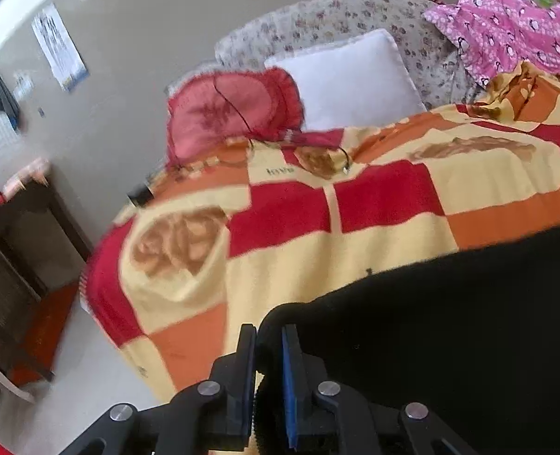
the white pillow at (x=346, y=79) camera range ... 0.684 m.
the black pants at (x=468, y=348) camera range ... 0.136 m.
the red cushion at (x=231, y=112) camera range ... 0.736 m.
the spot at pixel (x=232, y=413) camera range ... 0.066 m.
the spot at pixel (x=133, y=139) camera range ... 1.178 m.
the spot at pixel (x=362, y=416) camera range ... 0.060 m.
